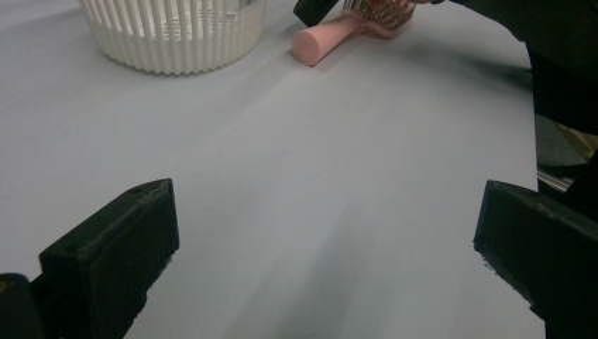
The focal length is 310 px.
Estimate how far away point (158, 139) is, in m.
0.197
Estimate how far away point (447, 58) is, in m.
0.354
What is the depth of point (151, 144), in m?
0.193
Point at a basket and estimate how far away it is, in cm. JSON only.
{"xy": [168, 37], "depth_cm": 21.1}
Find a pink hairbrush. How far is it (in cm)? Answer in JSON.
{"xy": [381, 17], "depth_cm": 34.4}
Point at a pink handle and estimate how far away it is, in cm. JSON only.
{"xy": [316, 40], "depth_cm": 26.9}
